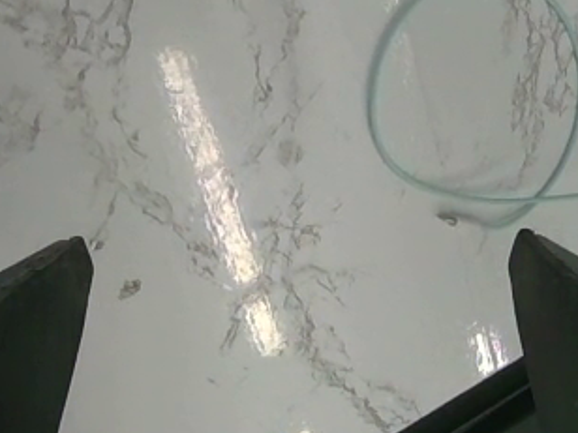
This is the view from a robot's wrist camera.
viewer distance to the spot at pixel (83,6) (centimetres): 28.6
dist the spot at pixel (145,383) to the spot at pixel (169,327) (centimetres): 2.7
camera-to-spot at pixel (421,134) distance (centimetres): 36.7
